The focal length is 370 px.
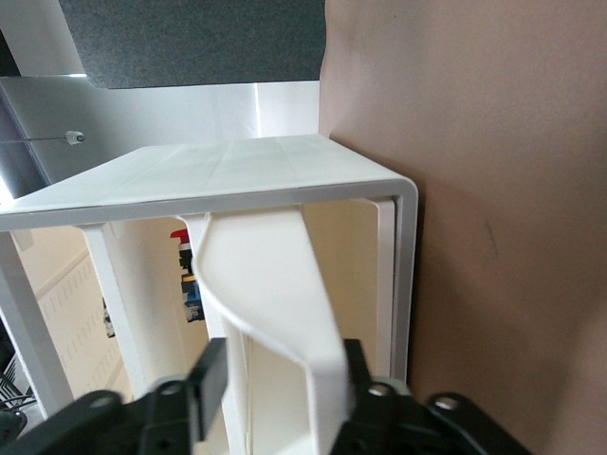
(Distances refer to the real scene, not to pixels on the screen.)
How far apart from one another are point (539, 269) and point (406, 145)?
154 mm

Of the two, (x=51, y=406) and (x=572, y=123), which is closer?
(x=572, y=123)

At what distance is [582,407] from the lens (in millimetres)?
135

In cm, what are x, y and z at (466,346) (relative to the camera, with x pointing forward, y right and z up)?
(21.5, 9.4, -6.8)

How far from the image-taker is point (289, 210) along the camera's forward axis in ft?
0.81

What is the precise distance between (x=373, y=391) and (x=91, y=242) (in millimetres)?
207

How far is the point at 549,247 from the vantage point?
145 mm

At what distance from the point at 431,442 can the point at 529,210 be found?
10.4 cm

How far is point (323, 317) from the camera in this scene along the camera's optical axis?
14.6 cm

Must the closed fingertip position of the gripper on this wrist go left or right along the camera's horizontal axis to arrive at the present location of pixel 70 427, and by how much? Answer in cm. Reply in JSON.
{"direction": "left", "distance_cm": 5.1}

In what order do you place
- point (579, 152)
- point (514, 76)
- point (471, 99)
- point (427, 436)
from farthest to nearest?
1. point (471, 99)
2. point (514, 76)
3. point (579, 152)
4. point (427, 436)

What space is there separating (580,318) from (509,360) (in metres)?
0.05

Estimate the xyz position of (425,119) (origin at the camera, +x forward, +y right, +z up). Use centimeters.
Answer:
(24.4, 7.9, 7.4)

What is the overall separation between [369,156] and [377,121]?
0.138 feet

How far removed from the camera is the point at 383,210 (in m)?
0.26

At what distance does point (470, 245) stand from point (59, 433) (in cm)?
19.4

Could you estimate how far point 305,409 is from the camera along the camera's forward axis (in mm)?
351

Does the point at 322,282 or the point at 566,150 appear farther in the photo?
the point at 322,282

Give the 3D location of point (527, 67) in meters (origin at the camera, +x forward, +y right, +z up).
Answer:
(0.149, 0.090, 0.067)

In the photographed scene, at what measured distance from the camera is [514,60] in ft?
0.51

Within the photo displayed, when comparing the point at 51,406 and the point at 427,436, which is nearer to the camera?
the point at 427,436

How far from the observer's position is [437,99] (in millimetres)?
226

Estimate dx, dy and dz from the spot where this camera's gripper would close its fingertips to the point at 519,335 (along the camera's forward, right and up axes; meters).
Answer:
(0.003, 0.108, 0.015)

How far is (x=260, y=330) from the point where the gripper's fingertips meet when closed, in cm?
3.4

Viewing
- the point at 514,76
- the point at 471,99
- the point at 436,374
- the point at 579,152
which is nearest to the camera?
the point at 579,152

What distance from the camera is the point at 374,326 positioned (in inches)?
12.01

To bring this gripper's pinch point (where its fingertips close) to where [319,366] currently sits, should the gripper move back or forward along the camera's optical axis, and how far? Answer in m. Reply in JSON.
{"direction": "back", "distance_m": 0.038}
